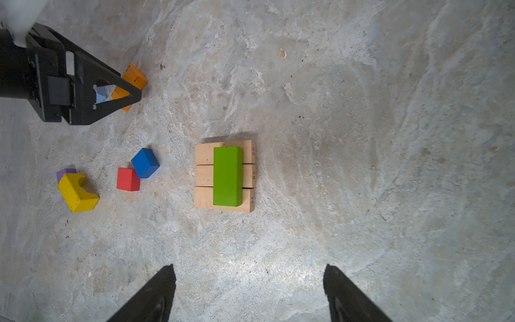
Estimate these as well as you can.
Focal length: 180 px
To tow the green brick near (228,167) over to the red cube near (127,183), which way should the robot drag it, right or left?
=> left
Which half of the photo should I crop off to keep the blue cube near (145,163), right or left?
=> right
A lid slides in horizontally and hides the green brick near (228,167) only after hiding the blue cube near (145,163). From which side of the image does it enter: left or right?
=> left
